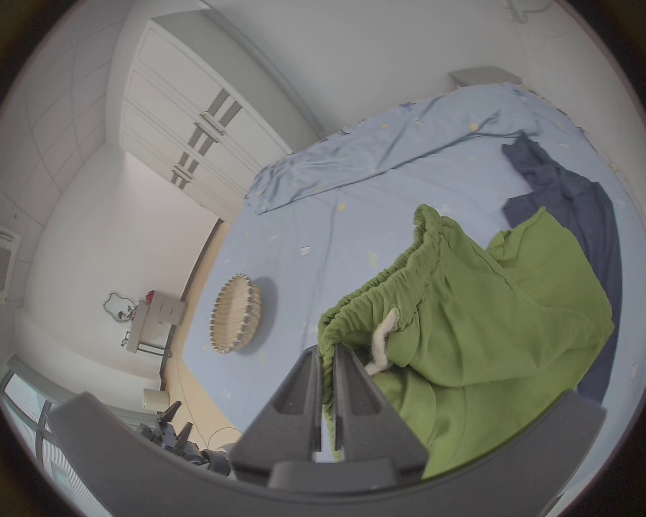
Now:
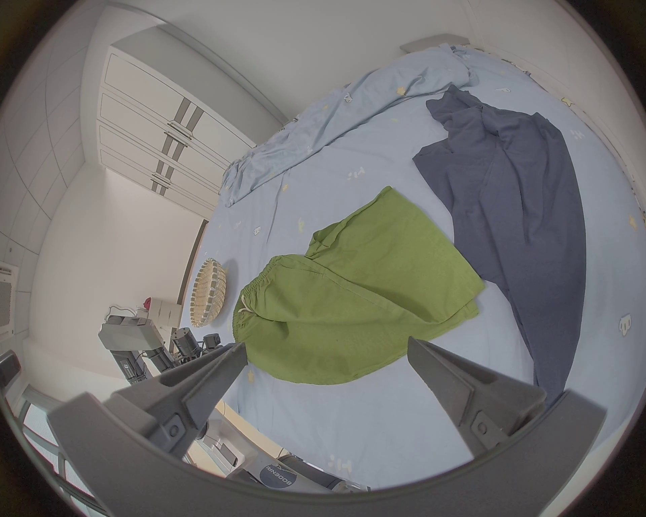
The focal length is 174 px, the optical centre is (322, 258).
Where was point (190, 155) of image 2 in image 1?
[219, 151]
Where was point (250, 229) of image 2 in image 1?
[294, 247]
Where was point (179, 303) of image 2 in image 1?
[182, 300]
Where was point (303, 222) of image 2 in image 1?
[374, 255]
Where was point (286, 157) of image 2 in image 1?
[341, 172]
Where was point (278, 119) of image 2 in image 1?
[312, 127]
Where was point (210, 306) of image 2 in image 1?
[242, 334]
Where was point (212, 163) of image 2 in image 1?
[241, 164]
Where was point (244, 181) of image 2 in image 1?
[281, 190]
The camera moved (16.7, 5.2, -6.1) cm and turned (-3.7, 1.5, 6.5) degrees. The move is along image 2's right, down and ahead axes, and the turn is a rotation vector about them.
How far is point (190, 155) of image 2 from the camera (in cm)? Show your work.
Match in image 1: (219, 151)
Lens distortion: too large to triangulate
Depth ~ 115.2 cm
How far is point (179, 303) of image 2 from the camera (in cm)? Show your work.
Match in image 1: (182, 300)
Lens distortion: too large to triangulate
Depth ~ 262.7 cm
